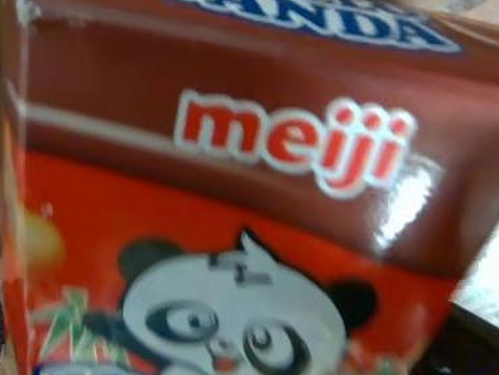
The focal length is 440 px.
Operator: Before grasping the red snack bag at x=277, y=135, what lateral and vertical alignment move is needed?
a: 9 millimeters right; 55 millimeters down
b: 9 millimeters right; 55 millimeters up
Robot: b
